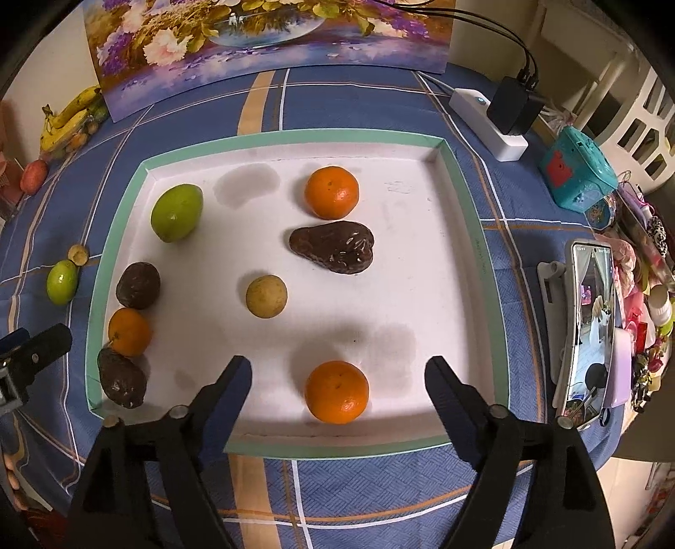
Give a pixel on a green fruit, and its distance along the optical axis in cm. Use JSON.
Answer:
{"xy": [176, 212], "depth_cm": 15.7}

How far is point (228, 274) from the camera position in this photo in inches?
6.84

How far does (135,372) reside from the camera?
127mm

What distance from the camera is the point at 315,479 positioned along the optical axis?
5.21 inches

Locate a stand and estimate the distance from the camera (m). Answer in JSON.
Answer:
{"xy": [554, 299], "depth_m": 0.172}

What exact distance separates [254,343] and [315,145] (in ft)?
0.55

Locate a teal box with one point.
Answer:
(578, 168)

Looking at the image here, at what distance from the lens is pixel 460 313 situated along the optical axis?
0.17m

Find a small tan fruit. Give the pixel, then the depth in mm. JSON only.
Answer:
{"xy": [266, 296], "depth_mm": 148}

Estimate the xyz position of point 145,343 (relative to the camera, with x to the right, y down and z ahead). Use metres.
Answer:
(-0.134, 0.038, 0.142)

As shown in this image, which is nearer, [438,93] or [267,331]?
[267,331]

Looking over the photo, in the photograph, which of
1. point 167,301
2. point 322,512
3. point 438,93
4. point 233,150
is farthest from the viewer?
point 438,93

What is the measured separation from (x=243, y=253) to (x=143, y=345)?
0.330ft

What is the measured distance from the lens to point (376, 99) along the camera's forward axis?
0.808 feet

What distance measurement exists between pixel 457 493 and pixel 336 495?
8.6 cm

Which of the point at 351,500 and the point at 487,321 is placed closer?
the point at 351,500

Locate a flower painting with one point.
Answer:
[270, 38]

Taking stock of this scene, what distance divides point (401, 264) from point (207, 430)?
0.514 ft

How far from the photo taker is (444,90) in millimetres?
273

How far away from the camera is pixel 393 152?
207 millimetres

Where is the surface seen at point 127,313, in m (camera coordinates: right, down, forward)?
(-0.144, 0.016, 0.135)

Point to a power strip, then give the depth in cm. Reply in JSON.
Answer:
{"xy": [489, 123], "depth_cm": 21.4}

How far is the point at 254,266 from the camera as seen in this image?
0.18 m
